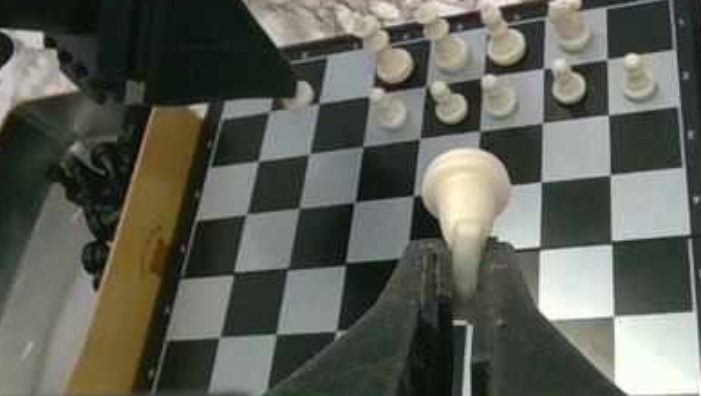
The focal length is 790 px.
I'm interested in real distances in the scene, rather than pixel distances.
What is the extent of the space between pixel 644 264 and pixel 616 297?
0.018 metres

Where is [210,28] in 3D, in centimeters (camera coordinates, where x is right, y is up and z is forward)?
(-5.7, 7.2, 34.2)

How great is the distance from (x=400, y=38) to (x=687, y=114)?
166mm

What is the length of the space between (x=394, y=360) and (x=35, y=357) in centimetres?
42.3

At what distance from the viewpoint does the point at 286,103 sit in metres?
0.444

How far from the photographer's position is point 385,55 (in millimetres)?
412

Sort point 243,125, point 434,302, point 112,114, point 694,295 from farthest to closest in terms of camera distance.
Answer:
point 112,114, point 243,125, point 694,295, point 434,302

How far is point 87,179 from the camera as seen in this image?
19.30 inches

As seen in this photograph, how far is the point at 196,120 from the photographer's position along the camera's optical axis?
46.9cm

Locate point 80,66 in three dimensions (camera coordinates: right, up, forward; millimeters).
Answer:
(-99, 50, 316)

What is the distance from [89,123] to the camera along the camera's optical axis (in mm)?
517

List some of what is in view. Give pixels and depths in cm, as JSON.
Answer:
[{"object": "board", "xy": [271, 264], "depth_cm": 40.0}]

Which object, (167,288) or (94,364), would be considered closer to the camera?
(94,364)

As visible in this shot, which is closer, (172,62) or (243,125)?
(172,62)

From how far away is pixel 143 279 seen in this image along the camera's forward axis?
16.63 inches

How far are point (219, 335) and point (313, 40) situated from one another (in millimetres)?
189

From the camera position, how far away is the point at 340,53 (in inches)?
17.56

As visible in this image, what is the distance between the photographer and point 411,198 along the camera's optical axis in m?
0.378
